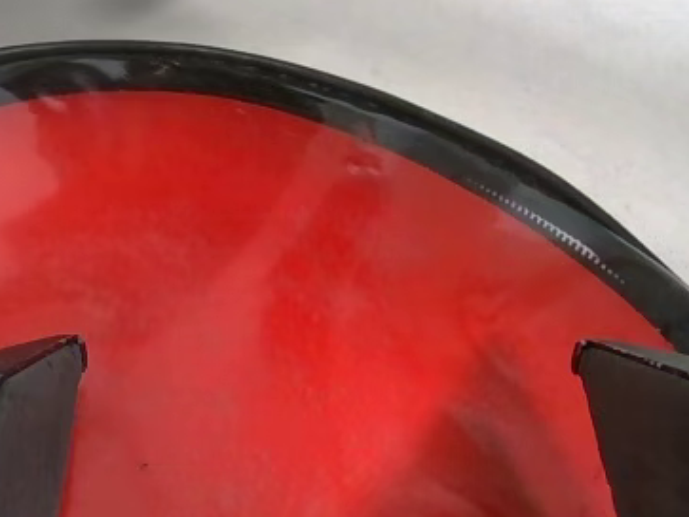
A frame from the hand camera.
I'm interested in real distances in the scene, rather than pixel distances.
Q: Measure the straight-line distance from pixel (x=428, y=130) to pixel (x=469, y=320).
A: 5.2 centimetres
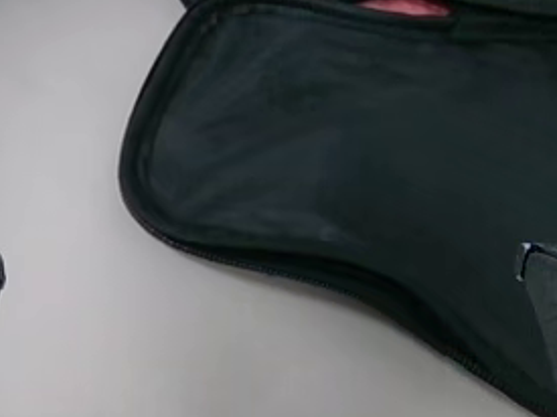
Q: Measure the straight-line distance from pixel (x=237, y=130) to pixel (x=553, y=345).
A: 18.8 centimetres
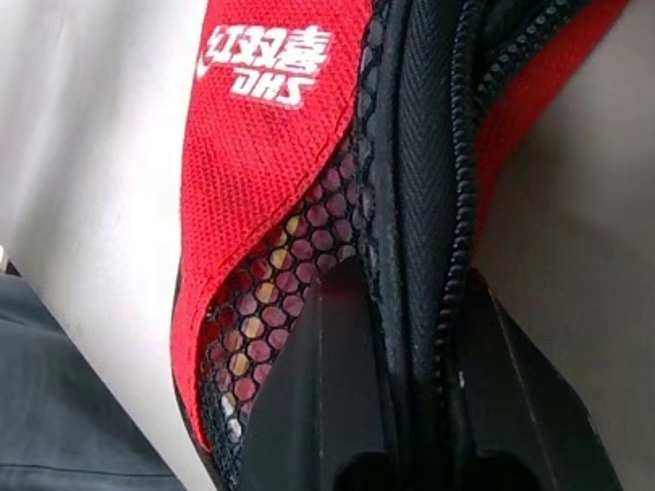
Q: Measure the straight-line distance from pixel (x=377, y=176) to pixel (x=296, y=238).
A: 3.0 centimetres
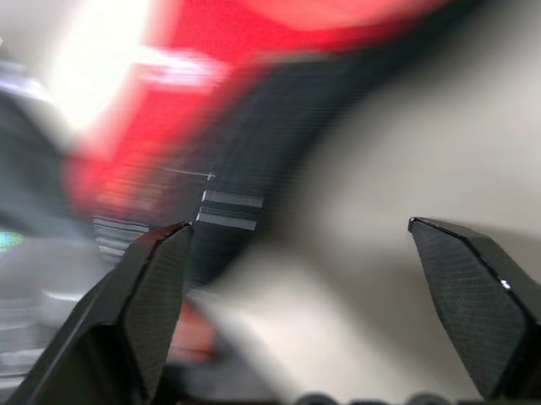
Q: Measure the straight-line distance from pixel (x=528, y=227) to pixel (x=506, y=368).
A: 5.1 centimetres
